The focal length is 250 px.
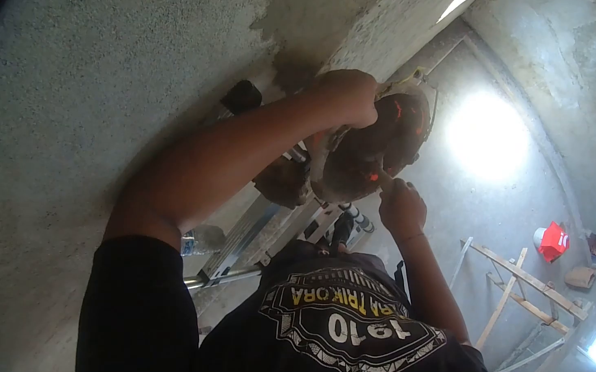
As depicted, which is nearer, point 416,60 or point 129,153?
point 129,153

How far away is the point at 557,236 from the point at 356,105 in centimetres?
261.4

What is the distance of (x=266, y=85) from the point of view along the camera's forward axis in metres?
0.38

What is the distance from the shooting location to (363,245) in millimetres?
1895

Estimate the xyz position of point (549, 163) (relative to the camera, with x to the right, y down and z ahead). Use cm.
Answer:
(264.1, -31.9, 165.5)

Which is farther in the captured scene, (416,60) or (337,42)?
(416,60)

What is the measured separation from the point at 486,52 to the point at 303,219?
2.50 metres

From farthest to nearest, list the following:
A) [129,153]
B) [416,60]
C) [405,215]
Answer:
[416,60]
[405,215]
[129,153]

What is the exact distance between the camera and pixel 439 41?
5.810 ft

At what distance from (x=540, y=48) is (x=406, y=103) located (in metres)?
2.25

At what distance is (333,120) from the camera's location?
28.2 centimetres

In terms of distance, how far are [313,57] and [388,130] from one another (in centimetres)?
24.1

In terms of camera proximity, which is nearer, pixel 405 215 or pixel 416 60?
pixel 405 215

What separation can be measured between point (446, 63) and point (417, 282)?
2.37m

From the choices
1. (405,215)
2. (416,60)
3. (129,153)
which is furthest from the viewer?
(416,60)

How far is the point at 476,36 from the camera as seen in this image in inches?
66.87

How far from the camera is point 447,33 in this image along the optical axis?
174.6 cm

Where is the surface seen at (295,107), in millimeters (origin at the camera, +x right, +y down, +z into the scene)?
(-5, -89, 276)

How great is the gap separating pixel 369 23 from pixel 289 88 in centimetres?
23.9

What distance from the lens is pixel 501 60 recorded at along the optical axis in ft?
5.43

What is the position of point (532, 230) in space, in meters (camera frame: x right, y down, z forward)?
(2.492, 0.441, 1.779)

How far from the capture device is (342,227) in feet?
4.08

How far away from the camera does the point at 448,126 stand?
6.652 ft
